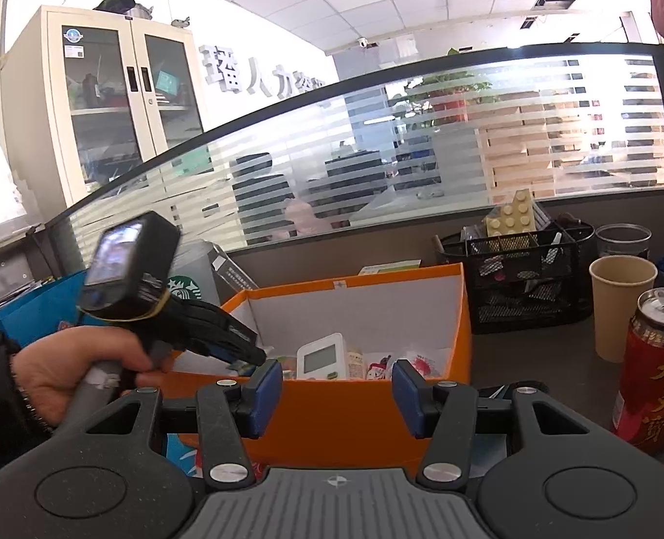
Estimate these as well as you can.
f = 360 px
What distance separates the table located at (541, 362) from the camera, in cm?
32.6 cm

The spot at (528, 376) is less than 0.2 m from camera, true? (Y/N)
N

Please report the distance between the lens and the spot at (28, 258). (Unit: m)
0.965 m

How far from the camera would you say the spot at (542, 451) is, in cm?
5.5 cm

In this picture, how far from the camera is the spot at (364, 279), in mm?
401 mm

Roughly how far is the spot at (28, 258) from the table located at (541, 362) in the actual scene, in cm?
145.9 cm

